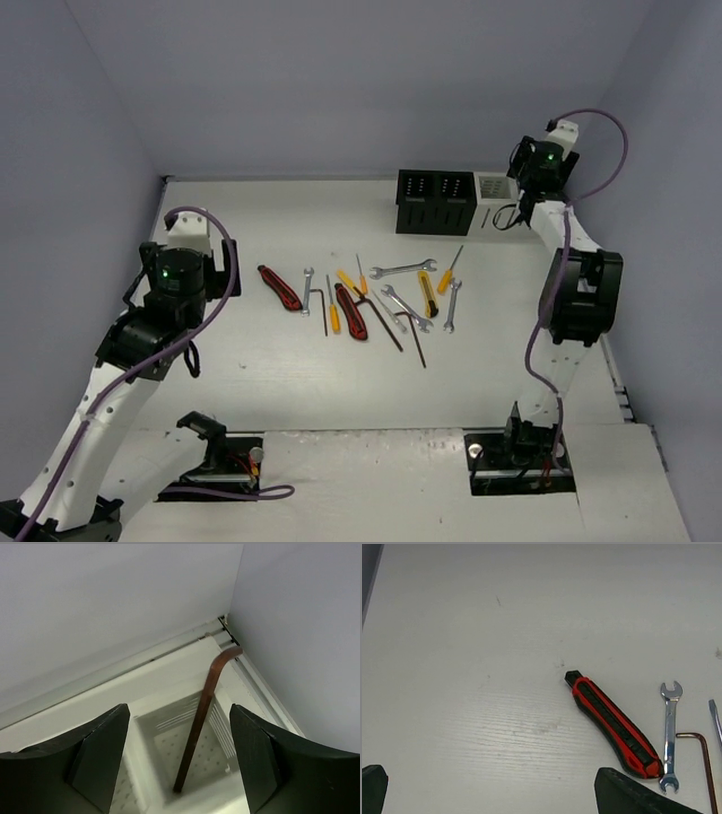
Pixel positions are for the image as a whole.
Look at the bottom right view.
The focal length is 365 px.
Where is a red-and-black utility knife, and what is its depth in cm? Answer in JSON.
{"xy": [613, 726], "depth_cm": 41.2}
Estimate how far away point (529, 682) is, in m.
0.462
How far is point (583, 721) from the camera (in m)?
0.437
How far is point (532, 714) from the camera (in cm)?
44.8
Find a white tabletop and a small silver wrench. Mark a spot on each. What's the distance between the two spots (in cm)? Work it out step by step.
White tabletop: at (488, 644), depth ≈ 48.6 cm
Small silver wrench: at (670, 737), depth ≈ 41.7 cm
Gap in the image plane ≈ 24.6 cm
Depth gap = 48.6 − 41.7 = 6.9 cm
Straight-line distance = √(gap in the image plane² + depth gap²) = √(24.6² + 6.9²) = 25.5 cm
